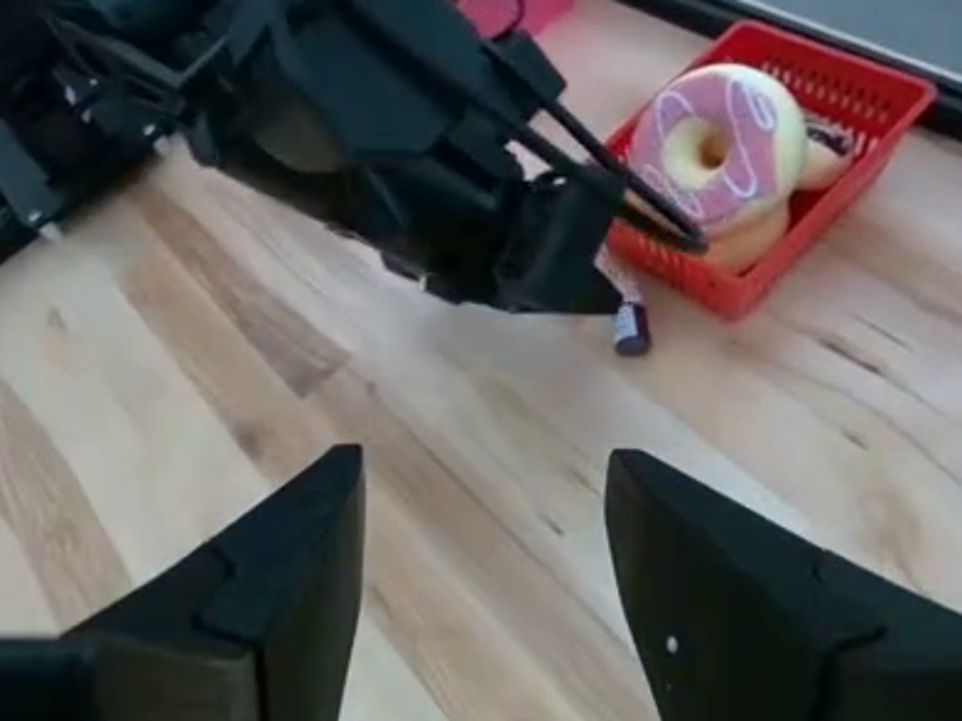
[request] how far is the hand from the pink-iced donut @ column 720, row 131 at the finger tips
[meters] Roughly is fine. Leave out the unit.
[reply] 0.33
